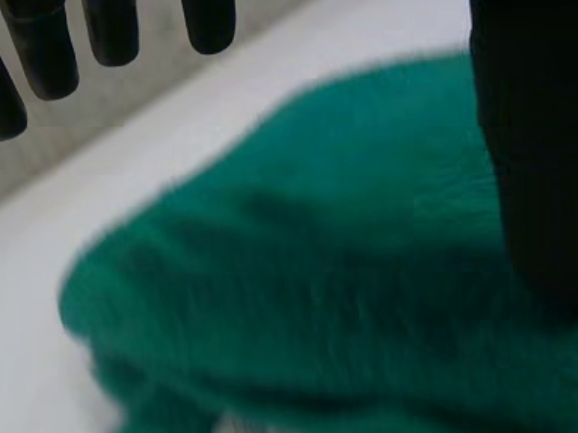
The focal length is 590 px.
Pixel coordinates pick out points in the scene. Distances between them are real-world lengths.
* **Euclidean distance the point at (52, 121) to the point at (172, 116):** 5 in
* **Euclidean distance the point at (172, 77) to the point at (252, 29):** 5 in
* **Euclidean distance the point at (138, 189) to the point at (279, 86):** 7 in
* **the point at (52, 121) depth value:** 25 in
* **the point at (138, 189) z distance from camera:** 21 in
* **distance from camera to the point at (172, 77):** 28 in
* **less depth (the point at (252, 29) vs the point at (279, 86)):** The point at (279, 86)
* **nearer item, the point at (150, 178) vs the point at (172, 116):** The point at (150, 178)
